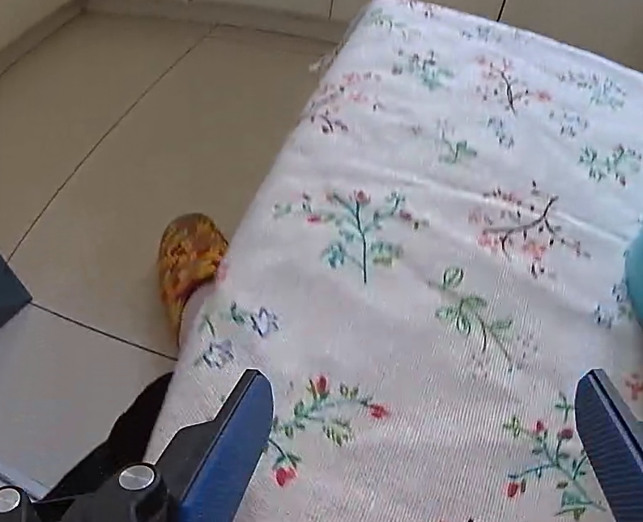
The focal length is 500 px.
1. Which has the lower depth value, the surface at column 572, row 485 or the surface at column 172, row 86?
The surface at column 572, row 485
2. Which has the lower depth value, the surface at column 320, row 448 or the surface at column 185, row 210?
The surface at column 320, row 448
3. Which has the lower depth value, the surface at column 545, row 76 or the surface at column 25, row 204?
The surface at column 545, row 76
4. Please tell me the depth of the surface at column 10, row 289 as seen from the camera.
About 650 millimeters
